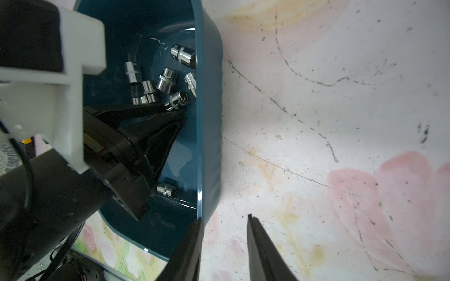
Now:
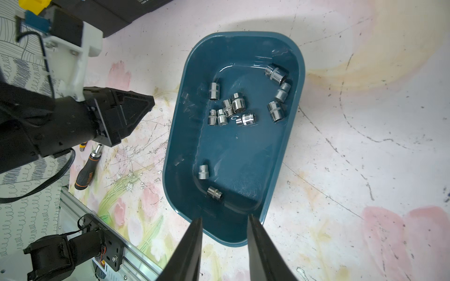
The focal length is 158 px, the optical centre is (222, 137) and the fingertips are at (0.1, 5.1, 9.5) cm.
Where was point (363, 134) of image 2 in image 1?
[312, 80]
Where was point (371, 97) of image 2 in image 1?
[313, 26]
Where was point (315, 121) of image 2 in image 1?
[254, 79]
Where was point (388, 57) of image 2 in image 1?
out of view
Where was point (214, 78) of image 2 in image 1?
[128, 55]
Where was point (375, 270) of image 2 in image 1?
[352, 243]
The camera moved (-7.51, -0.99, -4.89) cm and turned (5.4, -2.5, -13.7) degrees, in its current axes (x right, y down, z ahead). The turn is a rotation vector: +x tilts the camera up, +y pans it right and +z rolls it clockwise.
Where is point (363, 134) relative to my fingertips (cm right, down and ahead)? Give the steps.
Match in image 1: (312, 80)
Lens distortion: small
Without the rotation = (312, 80) rotated by (-5.4, 2.5, 13.7) degrees = (328, 118)
Shift in x = 328 - 363 = -35 px
Pixels from centre = 328 - 222 = 106 px
Depth = (focal length · move right - pixels from centre · move ahead) / shift = (158 · (-7.51) - 106 · (-4.89)) / (-35) = (-1186.58 - (-518.34)) / (-35) = -668.24 / (-35) = 19.1 cm
Right of the camera = (x - centre x) · depth / focal length = (363 - 222) · 19.1 / 158 = 17.0 cm
Down from the camera = (y - centre y) · depth / focal length = (134 - 137) · 19.1 / 158 = -0.4 cm
From the fingertips = (right, down, depth) - fingertips = (17.0, -0.4, 19.1) - (0.1, 5.1, 9.5) = (16.9, -5.5, 9.6) cm
Between the fingers? no
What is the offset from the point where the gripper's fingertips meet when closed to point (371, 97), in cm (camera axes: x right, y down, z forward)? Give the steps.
Match in image 1: (313, 26)
Lens distortion: small
Without the rotation = (313, 26) rotated by (-5.4, 2.5, 13.7) degrees = (339, 68)
Shift in x = 339 - 371 = -32 px
Pixels from centre = 339 - 222 = 117 px
Depth = (focal length · move right - pixels from centre · move ahead) / shift = (158 · (-7.51) - 117 · (-4.89)) / (-32) = (-1186.58 - (-572.13)) / (-32) = -614.45 / (-32) = 19.2 cm
Right of the camera ≈ 18.2 cm
Down from the camera ≈ -4.6 cm
From the fingertips = (right, down, depth) - fingertips = (18.2, -4.6, 19.2) - (0.1, 5.1, 9.5) = (18.1, -9.7, 9.7) cm
Between the fingers? no
